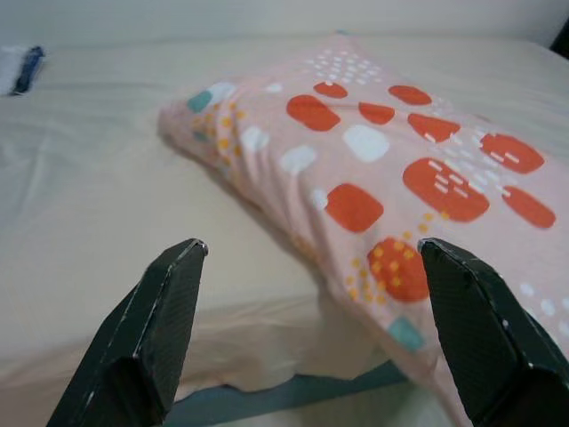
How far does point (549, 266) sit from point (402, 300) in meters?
0.144

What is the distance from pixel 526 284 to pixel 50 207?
613mm

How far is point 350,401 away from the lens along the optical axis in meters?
0.771

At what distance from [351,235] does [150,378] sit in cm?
33.3

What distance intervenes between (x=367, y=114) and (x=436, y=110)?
104 mm

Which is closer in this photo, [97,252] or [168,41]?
[97,252]

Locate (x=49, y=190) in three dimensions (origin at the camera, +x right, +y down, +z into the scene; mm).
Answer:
(-368, -34, 564)

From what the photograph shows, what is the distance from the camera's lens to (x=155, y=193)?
0.538 metres

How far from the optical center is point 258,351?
18.03 inches

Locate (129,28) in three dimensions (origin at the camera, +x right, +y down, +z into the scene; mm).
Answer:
(-386, -456, 894)

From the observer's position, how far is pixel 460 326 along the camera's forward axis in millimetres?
86

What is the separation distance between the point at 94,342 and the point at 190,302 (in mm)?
31

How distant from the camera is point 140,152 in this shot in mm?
607

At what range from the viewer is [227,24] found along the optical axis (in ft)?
3.040

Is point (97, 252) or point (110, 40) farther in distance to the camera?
point (110, 40)

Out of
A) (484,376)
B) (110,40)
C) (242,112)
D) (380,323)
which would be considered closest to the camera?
(484,376)

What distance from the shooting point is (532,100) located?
85.2 cm

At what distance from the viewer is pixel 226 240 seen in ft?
1.564

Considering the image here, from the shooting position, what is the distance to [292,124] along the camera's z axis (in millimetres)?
460

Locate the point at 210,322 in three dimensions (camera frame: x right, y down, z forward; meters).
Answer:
(-0.087, 0.126, 0.419)

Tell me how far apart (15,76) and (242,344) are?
821mm

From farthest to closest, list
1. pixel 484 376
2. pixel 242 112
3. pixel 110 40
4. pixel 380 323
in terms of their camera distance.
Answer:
pixel 110 40, pixel 242 112, pixel 380 323, pixel 484 376
